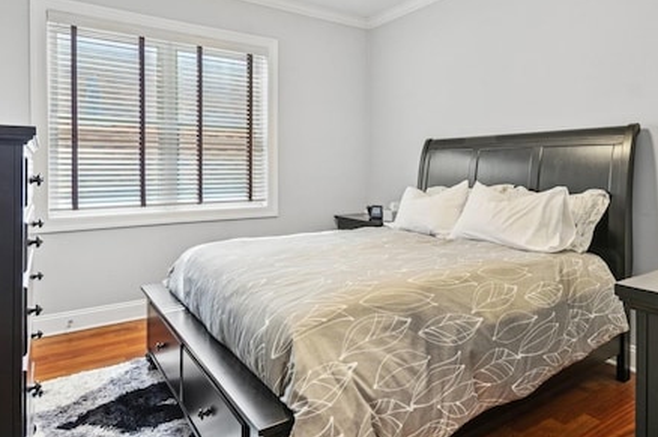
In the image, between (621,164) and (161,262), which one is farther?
(161,262)

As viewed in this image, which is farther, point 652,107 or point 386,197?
point 386,197

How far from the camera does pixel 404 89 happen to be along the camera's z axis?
4.23 meters

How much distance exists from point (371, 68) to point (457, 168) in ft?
5.61

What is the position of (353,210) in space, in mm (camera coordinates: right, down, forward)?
(268, -94, 4688)

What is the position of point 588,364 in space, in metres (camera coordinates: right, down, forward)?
(1.34, 0.74, 2.34)

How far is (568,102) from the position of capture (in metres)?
2.94

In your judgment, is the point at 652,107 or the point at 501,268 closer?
the point at 501,268

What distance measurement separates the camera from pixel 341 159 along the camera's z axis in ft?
15.0

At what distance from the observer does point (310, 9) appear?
4138 mm

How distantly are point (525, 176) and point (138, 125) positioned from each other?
295 cm

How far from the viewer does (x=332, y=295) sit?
5.39ft

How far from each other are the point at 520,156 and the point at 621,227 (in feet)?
2.67

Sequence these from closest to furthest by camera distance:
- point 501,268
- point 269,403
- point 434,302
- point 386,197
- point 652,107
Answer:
point 269,403, point 434,302, point 501,268, point 652,107, point 386,197

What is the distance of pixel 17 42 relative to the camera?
9.73 feet

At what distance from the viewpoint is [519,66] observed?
10.5 feet

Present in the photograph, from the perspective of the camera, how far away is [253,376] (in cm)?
164

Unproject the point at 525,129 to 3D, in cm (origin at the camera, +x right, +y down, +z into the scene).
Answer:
(145, -66, 320)

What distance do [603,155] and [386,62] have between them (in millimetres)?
2411

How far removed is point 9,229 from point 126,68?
2.68 meters

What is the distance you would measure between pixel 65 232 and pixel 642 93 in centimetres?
393

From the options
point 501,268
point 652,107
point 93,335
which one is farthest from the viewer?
point 93,335

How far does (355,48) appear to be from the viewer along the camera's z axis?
4.56 m
